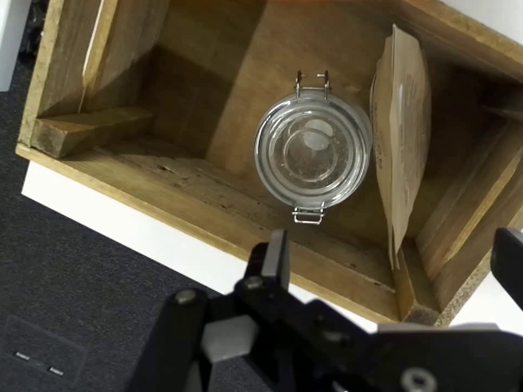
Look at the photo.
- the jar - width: 9.6 cm.
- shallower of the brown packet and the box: The brown packet.
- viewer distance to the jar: 29.6 cm.
